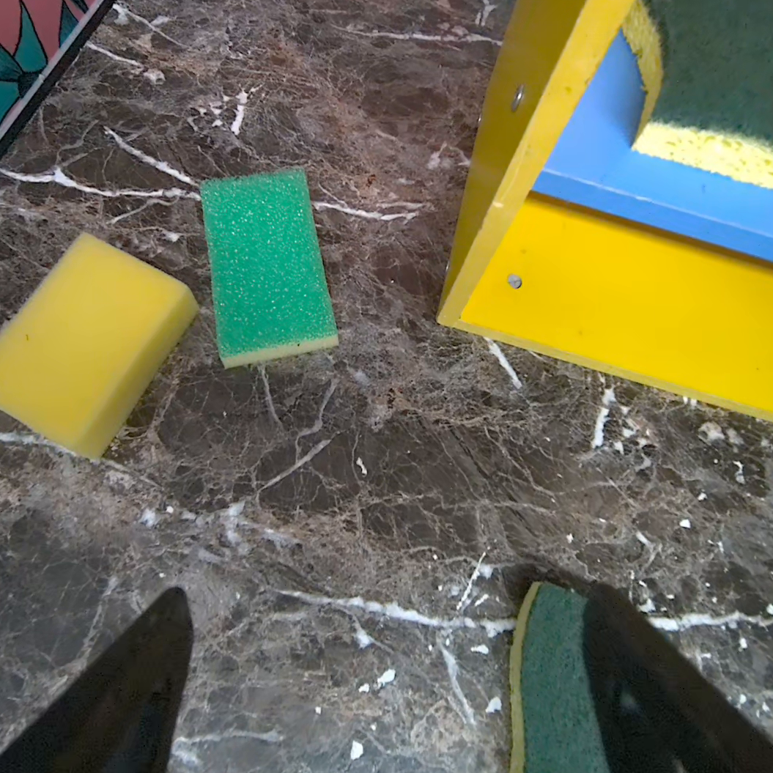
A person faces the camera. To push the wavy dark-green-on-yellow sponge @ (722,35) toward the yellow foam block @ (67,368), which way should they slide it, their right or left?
right
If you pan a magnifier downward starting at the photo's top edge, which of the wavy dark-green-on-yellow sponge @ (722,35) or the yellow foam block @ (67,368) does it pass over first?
the wavy dark-green-on-yellow sponge
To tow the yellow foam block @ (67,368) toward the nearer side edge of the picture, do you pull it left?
yes
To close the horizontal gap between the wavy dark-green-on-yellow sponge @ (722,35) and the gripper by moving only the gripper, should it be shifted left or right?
right
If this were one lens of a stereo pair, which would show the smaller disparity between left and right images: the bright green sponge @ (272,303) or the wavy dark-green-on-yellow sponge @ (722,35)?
the bright green sponge
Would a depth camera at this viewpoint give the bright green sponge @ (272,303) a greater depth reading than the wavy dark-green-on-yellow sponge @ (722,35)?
yes
